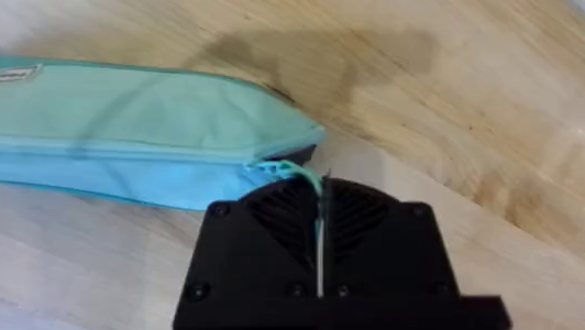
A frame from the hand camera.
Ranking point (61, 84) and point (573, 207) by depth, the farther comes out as point (573, 207).
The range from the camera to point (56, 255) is 304 mm.
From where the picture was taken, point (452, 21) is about 295 mm away.
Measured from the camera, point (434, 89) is 305 mm away.
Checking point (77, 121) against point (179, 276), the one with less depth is point (77, 121).
